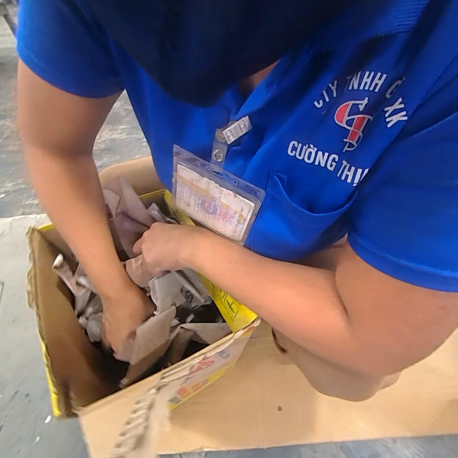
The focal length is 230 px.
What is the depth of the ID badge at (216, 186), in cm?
22.7
